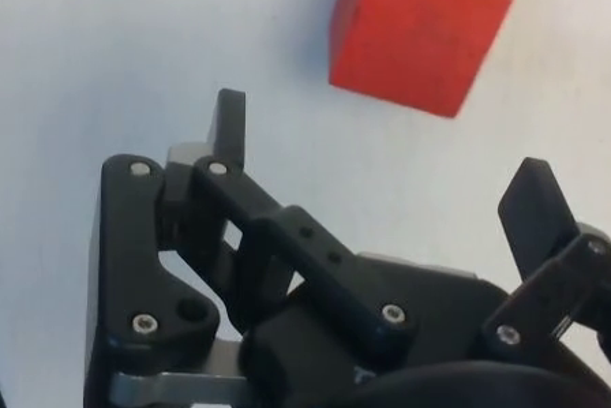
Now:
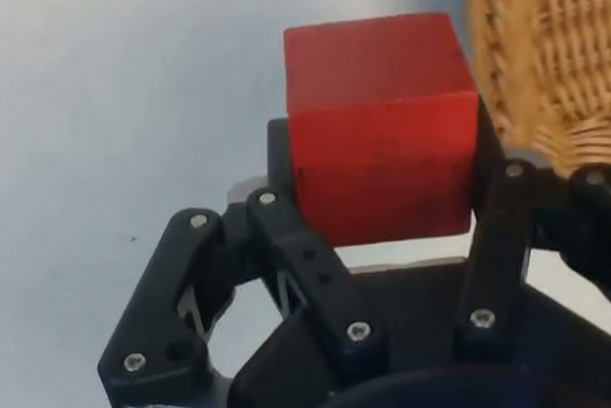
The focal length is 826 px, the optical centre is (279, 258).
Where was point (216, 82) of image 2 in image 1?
hidden
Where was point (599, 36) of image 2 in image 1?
out of view
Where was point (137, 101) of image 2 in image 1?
hidden
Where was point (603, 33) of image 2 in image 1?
out of view
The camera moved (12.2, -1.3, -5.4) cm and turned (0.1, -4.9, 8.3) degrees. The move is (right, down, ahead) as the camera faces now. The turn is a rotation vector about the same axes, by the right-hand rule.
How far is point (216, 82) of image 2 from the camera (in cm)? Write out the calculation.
Match in image 1: hidden, so can't triangulate
Depth by eye ≈ 38.5 cm
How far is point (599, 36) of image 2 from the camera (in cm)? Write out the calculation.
Match in image 1: out of view, so can't triangulate
Depth by eye ≈ 35.7 cm
